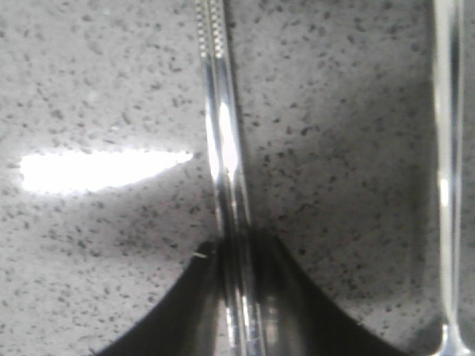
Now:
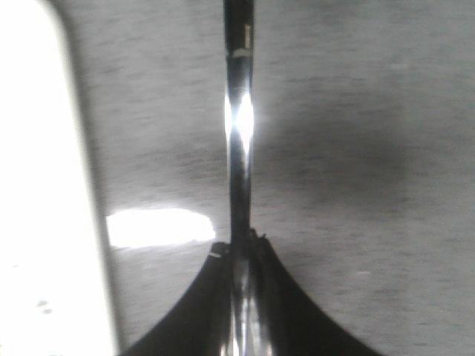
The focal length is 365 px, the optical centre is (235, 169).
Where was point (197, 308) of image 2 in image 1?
on the gripper
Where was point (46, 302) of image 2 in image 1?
out of view
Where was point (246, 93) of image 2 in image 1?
moved
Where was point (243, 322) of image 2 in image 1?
moved
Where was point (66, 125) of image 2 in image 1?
out of view
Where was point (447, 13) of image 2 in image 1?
out of view
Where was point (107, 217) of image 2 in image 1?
out of view
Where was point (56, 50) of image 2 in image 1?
out of view
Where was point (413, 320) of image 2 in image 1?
out of view
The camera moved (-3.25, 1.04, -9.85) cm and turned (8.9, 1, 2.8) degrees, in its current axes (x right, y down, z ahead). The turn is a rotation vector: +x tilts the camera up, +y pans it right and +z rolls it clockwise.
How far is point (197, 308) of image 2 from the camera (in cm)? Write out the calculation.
Match in image 1: it moves with the camera, so can't triangulate
Depth ≈ 7.7 cm
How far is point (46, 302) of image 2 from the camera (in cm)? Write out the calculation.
Match in image 1: out of view, so can't triangulate
Depth ≈ 21.7 cm
